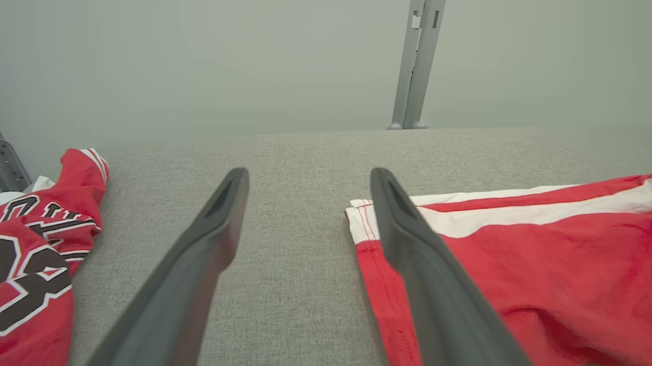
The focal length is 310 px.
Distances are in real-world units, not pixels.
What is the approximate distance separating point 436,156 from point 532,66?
54.3 centimetres

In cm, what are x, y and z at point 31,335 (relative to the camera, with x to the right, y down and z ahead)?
(-17.4, 9.2, 16.5)

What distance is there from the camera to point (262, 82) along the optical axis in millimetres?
675

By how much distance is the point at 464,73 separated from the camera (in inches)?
28.84

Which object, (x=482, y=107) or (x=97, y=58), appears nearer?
(x=97, y=58)

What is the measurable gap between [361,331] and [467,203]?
15.8 cm

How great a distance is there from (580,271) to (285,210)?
22.5cm

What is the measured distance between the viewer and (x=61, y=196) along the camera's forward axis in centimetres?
24.2

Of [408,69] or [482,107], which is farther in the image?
[482,107]

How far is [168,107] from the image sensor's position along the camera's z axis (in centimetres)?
67.6

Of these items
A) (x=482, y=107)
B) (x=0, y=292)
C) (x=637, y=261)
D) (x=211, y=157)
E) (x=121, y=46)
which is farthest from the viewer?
(x=482, y=107)

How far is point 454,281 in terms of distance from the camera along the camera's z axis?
2.80 inches

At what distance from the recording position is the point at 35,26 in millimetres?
534

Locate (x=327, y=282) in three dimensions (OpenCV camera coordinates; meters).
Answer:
(0.001, 0.075, 0.238)

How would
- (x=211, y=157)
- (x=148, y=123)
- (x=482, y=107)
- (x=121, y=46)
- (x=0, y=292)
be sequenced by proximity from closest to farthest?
(x=0, y=292)
(x=211, y=157)
(x=121, y=46)
(x=148, y=123)
(x=482, y=107)

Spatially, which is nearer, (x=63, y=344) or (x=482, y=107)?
(x=63, y=344)

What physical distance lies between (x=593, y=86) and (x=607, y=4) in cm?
19.7

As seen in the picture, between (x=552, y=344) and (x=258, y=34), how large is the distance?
64.8 cm

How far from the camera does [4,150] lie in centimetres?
66.3

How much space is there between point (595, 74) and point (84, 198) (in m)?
1.049

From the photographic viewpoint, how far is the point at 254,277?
23.6cm

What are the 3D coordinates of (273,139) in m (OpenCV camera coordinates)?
(-0.075, -0.063, 0.428)

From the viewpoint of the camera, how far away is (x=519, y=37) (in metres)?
0.697
